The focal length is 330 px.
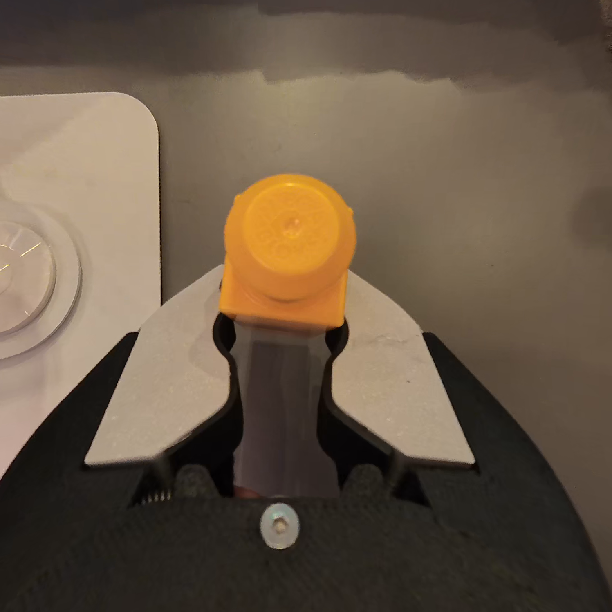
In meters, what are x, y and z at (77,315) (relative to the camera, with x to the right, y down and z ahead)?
(-0.125, 0.005, 0.170)

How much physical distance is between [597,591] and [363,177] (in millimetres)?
191

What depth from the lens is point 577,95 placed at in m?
0.222

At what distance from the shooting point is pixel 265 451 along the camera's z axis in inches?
6.84

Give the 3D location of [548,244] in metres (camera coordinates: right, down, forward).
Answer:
(0.142, -0.037, 0.206)

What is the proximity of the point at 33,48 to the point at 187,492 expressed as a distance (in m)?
0.281

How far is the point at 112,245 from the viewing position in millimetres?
176

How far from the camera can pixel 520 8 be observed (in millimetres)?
228

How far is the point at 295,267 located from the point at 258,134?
0.541ft

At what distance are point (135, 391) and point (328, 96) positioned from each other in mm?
208

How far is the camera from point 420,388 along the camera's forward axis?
0.257 feet

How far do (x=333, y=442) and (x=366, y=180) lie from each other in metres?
0.167

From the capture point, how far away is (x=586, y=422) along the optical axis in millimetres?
193

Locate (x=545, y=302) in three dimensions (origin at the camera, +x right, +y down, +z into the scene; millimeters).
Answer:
(136, -2, 200)

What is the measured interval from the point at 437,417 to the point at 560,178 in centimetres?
21.5

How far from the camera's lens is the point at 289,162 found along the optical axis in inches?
7.76

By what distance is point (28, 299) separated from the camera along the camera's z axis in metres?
0.161

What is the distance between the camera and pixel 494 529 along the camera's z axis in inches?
2.19
